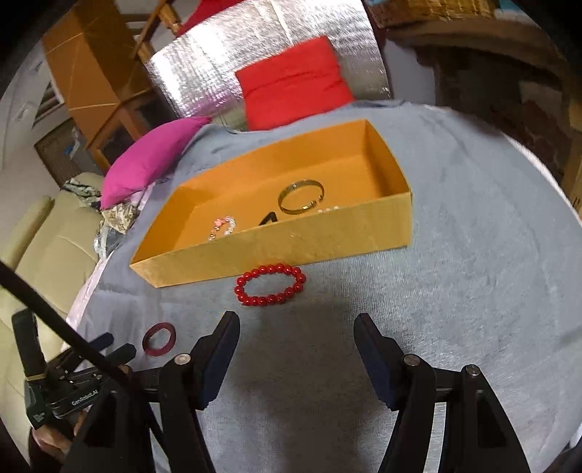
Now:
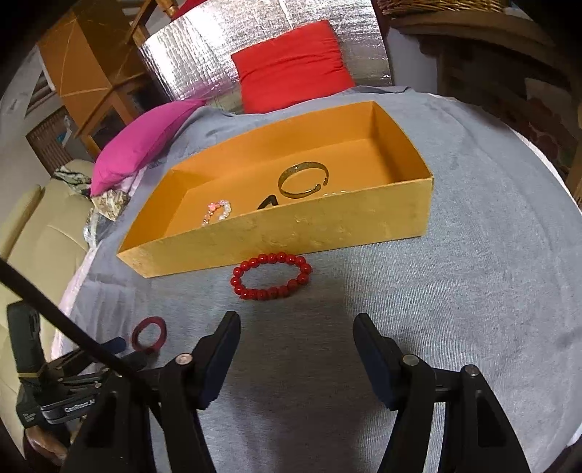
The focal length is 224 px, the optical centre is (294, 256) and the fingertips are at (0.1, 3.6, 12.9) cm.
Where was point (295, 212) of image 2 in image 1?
[291, 227]
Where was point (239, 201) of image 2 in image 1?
[243, 217]
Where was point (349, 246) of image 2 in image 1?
[339, 257]
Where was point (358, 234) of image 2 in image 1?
[347, 246]
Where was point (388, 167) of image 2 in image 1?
[379, 182]
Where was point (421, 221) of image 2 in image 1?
[404, 232]
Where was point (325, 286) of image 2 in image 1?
[317, 293]
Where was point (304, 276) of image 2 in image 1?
[299, 285]
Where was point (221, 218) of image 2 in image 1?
[227, 233]
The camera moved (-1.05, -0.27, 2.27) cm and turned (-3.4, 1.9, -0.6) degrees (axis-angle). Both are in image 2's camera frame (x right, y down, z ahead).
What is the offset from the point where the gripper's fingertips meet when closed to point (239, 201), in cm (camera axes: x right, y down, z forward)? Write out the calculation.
Match in image 1: (243, 217)
Lens distortion: small
With the camera's turn undone = (243, 217) rotated by (3.4, -1.9, 0.6) degrees = (235, 202)
Parallax in x = 235 - 239 = -4 px, too small to triangulate
Estimated depth ~ 28.8 cm
Right of the camera ~ -7.4 cm
Down from the camera ~ -7.4 cm
Offset = (right, down, depth) - fingertips = (-7.4, -7.4, 28.8) - (0.1, 3.6, 12.9) = (-7.5, -11.0, 15.9) cm
Between the fingers? no
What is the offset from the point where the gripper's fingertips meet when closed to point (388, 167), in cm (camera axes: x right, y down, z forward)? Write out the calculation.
Match in image 1: (379, 182)
Lens distortion: too large to triangulate
Estimated depth ~ 22.8 cm
Right of the camera ~ 10.9 cm
Down from the camera ~ -10.4 cm
Offset = (right, down, depth) - fingertips = (10.9, -10.4, 22.8) - (0.1, 3.6, 12.9) = (10.8, -14.0, 9.9) cm
Between the fingers? no
